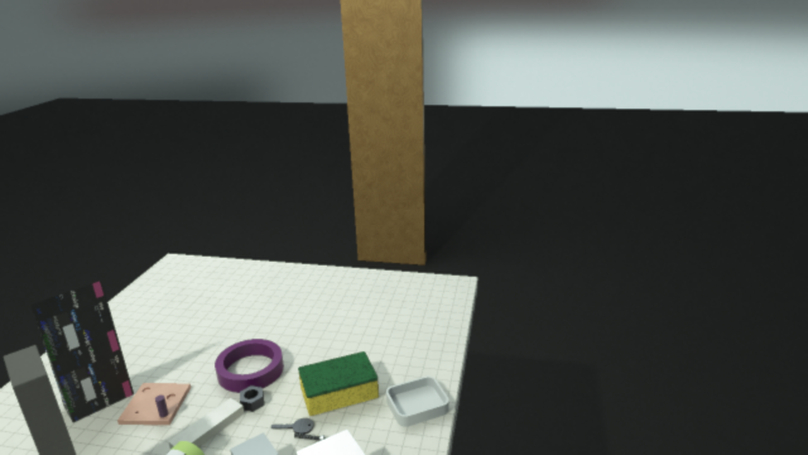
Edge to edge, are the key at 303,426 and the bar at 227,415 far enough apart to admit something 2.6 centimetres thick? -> yes
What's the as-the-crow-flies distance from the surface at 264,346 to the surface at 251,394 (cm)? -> 9.8
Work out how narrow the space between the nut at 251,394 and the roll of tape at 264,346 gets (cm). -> 0.7
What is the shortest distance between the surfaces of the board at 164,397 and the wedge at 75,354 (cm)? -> 0.7
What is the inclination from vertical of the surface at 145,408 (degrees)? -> 90
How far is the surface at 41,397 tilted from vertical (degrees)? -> 0
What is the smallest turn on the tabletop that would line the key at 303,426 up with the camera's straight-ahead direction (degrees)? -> 88
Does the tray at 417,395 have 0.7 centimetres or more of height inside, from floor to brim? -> yes
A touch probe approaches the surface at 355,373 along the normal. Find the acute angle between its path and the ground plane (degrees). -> 90
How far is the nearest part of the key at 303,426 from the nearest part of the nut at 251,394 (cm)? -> 4.3
